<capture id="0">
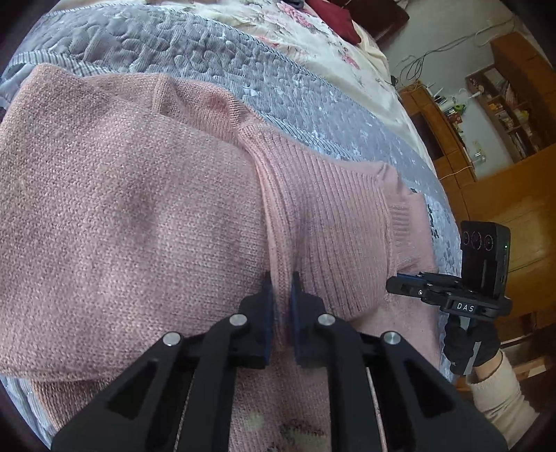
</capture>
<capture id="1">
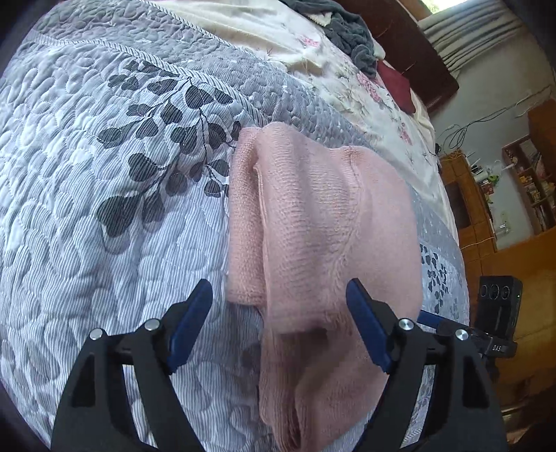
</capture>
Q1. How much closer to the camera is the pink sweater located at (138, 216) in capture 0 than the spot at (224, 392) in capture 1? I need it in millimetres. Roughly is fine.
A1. 27 millimetres

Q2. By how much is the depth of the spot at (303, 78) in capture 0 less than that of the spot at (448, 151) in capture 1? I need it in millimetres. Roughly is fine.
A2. 1430 millimetres

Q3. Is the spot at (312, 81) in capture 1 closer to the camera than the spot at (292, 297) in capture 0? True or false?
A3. False

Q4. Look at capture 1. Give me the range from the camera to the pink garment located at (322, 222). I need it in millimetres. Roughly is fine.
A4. Roughly 149 millimetres

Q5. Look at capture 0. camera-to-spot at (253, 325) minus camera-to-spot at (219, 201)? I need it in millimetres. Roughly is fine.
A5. Roughly -34 millimetres

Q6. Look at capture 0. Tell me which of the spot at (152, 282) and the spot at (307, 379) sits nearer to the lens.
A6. The spot at (152, 282)

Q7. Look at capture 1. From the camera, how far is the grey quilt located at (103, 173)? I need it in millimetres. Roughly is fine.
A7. Roughly 102 millimetres

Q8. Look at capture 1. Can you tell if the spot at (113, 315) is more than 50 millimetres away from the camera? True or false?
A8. True

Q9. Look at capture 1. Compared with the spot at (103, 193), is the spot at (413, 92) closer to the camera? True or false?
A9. False

